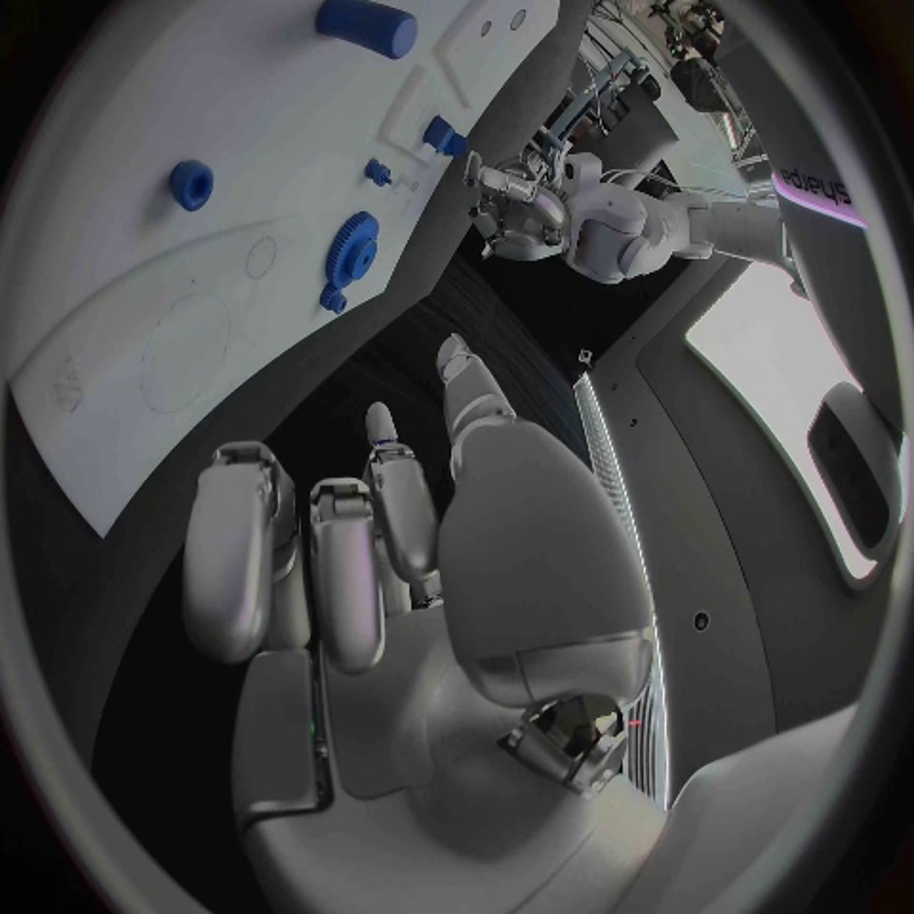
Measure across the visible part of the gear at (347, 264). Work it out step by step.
Actual size ≈ 7.6 cm
Edges: (330, 308), (368, 213)
Size in the image = sqrt((368 - 330)^2 + (308 - 213)^2) = 102 px
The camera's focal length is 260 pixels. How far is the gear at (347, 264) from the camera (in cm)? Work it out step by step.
Depth = focal length * actual size / size in the image = 260 * 7.6 / 102 = 19.4 cm
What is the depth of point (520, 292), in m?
2.464
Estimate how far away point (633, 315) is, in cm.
242.2
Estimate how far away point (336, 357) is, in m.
0.364
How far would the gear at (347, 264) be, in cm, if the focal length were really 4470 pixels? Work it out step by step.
Depth = focal length * actual size / size in the image = 4470 * 7.6 / 102 = 333.1 cm
